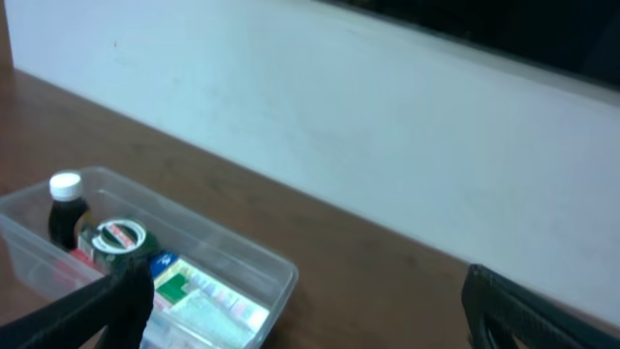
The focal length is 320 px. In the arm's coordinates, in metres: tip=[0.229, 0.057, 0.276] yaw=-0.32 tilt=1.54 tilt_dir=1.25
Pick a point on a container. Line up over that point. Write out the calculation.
Container: pixel (255, 271)
Where the gripper would land: below the picture
Error right in the picture: about -0.019 m
Error up in the picture: about 0.221 m
Picture right, in the arm's axes = (cos(yaw), sin(yaw)) = (cos(-0.32), sin(-0.32)) = (0.949, -0.315)
Picture up, in the arm's axes = (-sin(yaw), cos(yaw)) = (0.315, 0.949)
Move = error right * picture right + error up * picture up = -0.019 * (0.949, -0.315) + 0.221 * (0.315, 0.949) = (0.052, 0.216) m
Target = tip + move = (0.229, 0.057) + (0.052, 0.216) = (0.281, 0.273) m
Length of the move = sqrt(0.052^2 + 0.216^2) = 0.222 m
Lined up to begin with (within 0.02 m)? 0.222 >= 0.02, so no
